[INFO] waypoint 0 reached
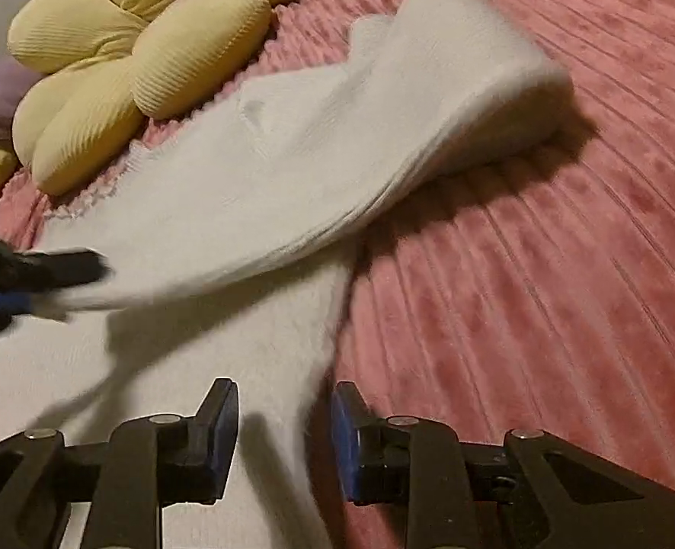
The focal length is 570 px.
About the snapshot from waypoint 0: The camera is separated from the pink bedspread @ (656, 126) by 6 inches.
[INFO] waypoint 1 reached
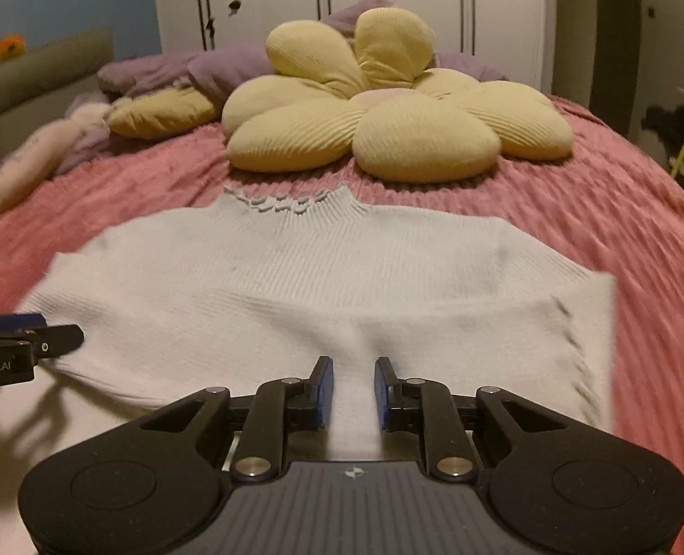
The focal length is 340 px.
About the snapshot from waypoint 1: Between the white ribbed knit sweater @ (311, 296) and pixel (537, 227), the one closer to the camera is the white ribbed knit sweater @ (311, 296).
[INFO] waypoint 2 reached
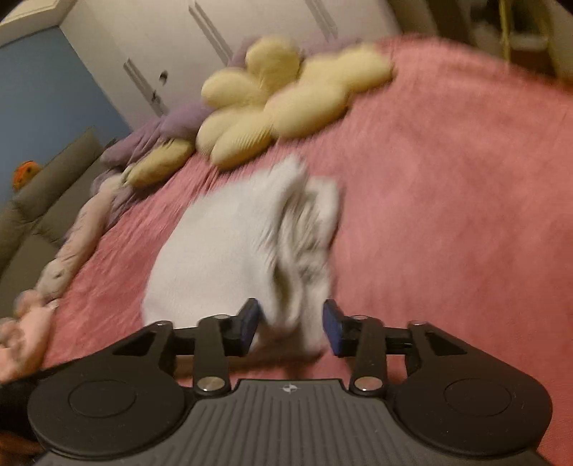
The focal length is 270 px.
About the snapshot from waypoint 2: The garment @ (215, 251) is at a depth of 9 inches.
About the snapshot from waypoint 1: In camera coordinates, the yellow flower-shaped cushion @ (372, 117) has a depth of 13 inches.
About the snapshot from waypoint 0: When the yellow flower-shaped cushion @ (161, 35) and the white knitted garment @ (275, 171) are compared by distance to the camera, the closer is the white knitted garment.
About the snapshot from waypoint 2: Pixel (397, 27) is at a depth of 55 inches.
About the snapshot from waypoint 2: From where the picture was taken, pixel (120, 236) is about 27 inches away.
